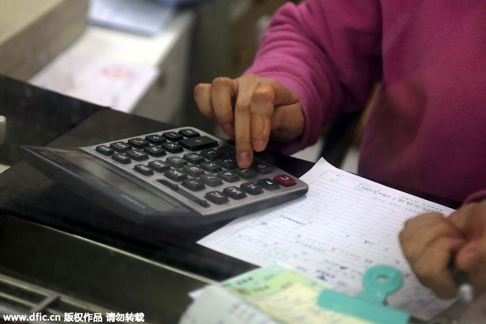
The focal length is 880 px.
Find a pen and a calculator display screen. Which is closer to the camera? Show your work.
Pen: pixel (463, 285), depth ~ 52.5 cm
Calculator display screen: pixel (114, 180), depth ~ 61.9 cm
Comparison: 52.5 < 61.9
Closer to the camera: pen
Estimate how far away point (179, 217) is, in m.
0.597
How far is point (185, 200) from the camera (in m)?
0.609
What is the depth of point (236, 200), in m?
0.625
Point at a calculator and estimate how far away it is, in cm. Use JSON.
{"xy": [167, 176], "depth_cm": 63.5}
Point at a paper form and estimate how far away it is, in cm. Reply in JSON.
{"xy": [334, 234], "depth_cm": 61.6}
